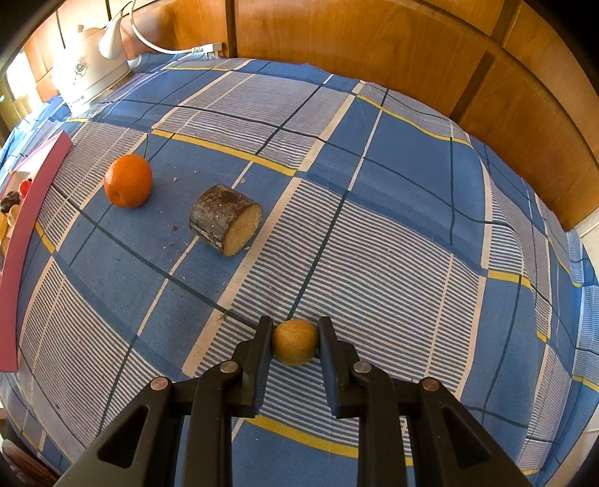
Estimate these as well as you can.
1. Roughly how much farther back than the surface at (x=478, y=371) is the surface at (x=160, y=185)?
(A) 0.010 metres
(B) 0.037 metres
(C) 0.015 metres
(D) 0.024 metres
B
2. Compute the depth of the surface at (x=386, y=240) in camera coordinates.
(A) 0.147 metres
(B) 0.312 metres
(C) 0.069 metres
A
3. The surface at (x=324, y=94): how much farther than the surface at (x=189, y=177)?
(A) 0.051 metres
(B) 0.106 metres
A
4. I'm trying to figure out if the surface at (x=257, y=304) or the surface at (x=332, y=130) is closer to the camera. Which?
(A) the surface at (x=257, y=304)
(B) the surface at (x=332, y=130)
A
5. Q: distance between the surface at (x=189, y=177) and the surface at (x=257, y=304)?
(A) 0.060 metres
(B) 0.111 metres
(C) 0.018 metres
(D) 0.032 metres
B
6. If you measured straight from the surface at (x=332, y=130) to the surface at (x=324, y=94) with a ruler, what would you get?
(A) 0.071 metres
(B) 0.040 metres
A
